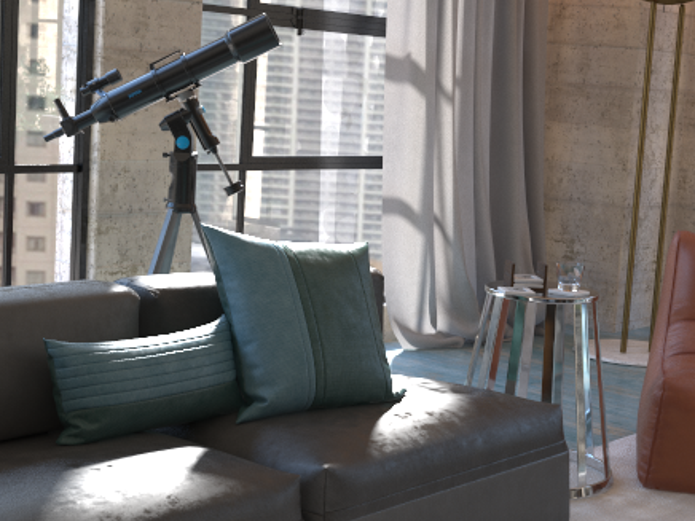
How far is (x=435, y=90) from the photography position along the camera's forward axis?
6.39 meters

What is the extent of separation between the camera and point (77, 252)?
535 centimetres

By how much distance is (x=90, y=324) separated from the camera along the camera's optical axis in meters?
3.41

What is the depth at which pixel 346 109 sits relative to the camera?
6.31 metres

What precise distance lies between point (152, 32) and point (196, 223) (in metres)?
0.96

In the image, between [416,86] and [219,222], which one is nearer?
[219,222]

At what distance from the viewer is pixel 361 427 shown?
347 centimetres

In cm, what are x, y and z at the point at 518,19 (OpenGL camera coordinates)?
(82, 116, -675)

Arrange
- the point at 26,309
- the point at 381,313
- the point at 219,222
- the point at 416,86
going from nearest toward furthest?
the point at 26,309 → the point at 381,313 → the point at 219,222 → the point at 416,86

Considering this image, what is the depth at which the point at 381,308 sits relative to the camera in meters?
4.12

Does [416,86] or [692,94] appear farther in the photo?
[692,94]

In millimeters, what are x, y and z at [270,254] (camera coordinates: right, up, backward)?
(-193, 16, -3647)

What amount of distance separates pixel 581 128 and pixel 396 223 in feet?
4.52

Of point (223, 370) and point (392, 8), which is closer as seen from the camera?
point (223, 370)

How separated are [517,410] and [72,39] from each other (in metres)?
2.31

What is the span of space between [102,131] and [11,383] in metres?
2.16

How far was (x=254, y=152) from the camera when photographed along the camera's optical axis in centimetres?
594

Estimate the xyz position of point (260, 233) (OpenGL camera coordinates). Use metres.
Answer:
(-0.36, 0.11, -6.03)

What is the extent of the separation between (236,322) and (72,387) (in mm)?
495

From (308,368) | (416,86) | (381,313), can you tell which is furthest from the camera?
(416,86)

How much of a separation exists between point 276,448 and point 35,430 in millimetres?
543

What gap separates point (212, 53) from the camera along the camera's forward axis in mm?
4679

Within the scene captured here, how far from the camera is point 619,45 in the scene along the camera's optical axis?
7.00 metres
